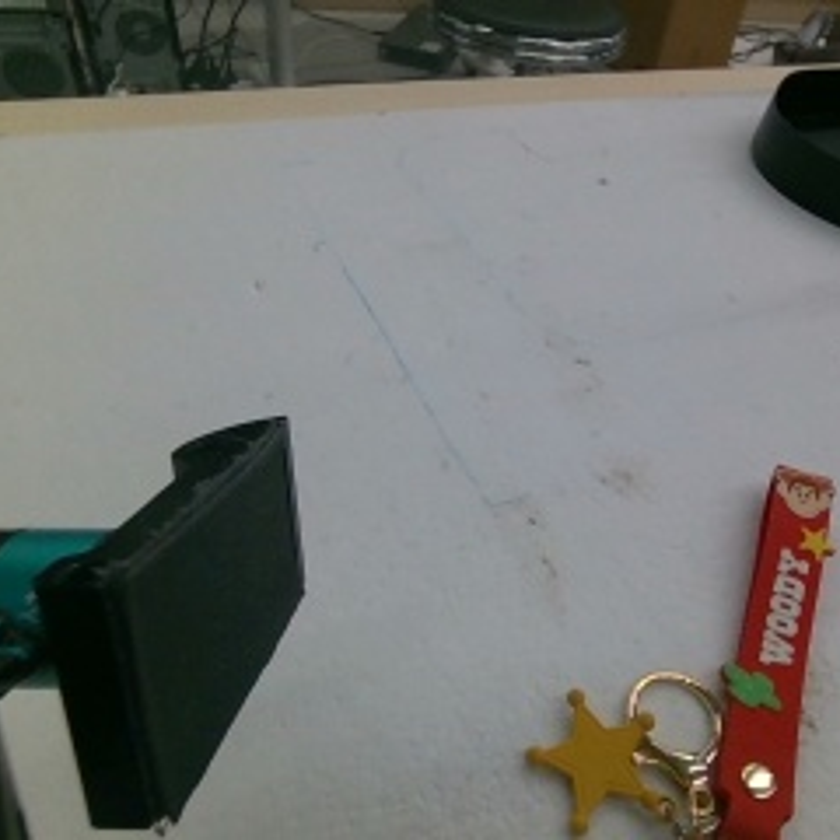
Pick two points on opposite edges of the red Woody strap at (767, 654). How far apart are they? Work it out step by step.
True size ≈ 1.7 cm
Endpoints: (739, 650), (808, 660)
Apparent size = √((808 − 739)² + (660 − 650)²) = 70 px
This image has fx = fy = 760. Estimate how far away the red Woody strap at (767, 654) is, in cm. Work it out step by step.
Depth = focal length × true size / apparent size = 760 × 1.7 / 70 = 18.5 cm
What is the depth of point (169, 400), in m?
0.227
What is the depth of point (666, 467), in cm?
23.8
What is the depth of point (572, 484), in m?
0.227
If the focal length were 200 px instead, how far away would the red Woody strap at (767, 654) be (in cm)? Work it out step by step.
Depth = focal length × true size / apparent size = 200 × 1.7 / 70 = 4.9 cm
